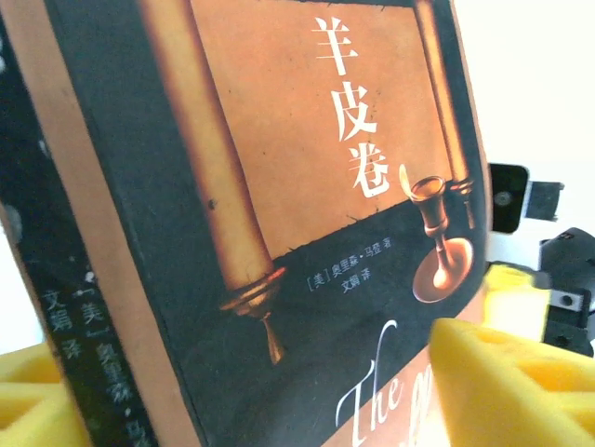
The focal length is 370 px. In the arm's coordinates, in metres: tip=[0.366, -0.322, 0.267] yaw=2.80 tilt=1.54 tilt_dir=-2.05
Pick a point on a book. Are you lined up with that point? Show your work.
Book: at (306, 215)
Spot straight below the gripper: (299, 335)
Offset right in the image ≈ -0.032 m
Offset up in the image ≈ 0.008 m
Image right, in the arm's axes = (cos(yaw), sin(yaw)) = (cos(2.80), sin(2.80)) = (-0.942, 0.335)
Image up, in the arm's axes = (-sin(yaw), cos(yaw)) = (-0.335, -0.942)
Move = offset right * image right + offset up * image up = -0.032 * (-0.942, 0.335) + 0.008 * (-0.335, -0.942) = (0.027, -0.018) m
Target = tip + move = (0.366, -0.322) + (0.027, -0.018) = (0.393, -0.340) m
Distance to move = sqrt(0.027^2 + (-0.018)^2) = 0.032 m
Lined up (within 0.02 m)? 0.032 >= 0.02, so no
